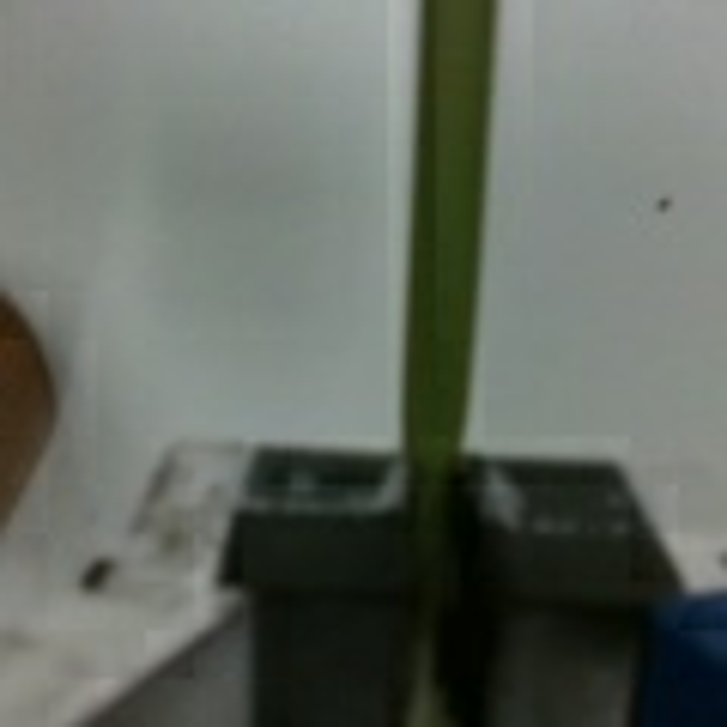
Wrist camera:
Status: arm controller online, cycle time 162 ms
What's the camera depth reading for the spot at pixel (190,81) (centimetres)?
approx. 24 centimetres
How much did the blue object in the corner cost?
Can't tell from a photo.
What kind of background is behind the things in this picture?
It's a plain, pale grey-white surface with a small dark speck on it.
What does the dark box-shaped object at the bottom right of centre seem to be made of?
It looks like dark plastic, though the picture is blurry.
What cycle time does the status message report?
162 ms
